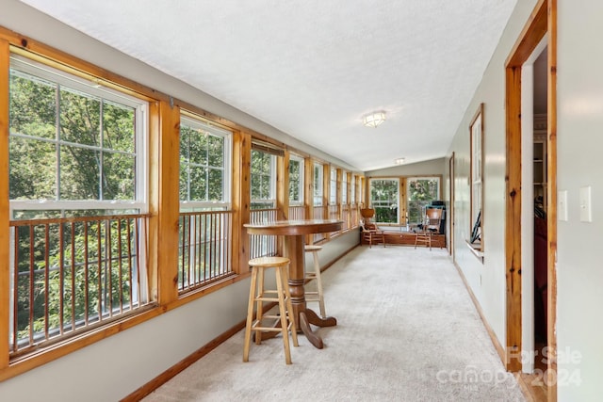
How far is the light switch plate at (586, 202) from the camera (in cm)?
111.8
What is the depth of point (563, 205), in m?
1.308
